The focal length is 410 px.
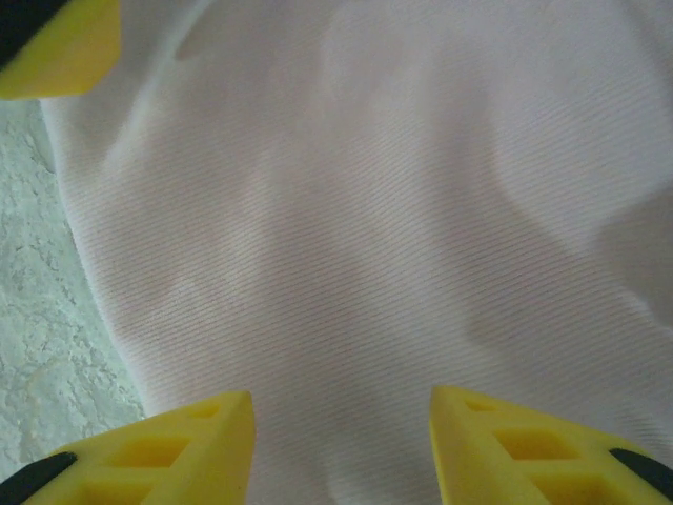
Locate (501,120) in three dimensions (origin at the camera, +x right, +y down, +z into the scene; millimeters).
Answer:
(53, -43, 134)

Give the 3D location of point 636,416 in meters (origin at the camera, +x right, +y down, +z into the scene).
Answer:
(0.088, 0.048, 0.120)

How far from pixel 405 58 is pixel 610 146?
7.2 centimetres

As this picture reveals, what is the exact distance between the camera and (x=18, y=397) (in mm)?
152

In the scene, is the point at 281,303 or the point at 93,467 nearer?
the point at 93,467

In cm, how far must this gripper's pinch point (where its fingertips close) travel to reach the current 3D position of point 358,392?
4.1

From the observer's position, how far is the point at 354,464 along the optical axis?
0.429ft

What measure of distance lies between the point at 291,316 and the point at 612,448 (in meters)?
0.095

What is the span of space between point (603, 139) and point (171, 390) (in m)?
0.162

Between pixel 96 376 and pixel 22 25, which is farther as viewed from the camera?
pixel 96 376

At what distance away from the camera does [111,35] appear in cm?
9.7

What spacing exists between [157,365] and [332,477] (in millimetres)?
69

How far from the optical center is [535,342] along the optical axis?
12.6 centimetres

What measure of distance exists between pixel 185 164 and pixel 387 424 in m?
0.114

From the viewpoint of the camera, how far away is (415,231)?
135mm

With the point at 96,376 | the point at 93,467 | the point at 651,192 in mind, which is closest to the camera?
the point at 93,467

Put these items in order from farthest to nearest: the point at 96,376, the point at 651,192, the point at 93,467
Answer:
the point at 96,376 → the point at 651,192 → the point at 93,467

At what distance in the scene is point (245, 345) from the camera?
0.449ft

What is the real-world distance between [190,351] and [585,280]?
5.07 inches

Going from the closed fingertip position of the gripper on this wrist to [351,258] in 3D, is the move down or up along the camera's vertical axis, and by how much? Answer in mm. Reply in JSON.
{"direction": "up", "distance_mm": 34}

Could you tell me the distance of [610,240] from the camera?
0.411 feet

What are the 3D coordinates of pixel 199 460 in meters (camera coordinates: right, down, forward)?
(-0.021, 0.032, 0.063)

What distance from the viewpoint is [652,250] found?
0.123 meters

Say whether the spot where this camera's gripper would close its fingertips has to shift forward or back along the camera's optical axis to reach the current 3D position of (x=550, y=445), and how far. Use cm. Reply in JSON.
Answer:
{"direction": "back", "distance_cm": 2.4}

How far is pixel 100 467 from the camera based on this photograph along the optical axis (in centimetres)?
6.1

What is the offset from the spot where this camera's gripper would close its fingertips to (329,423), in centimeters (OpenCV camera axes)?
(-0.4, 2.0, 3.9)

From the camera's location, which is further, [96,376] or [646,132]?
[96,376]
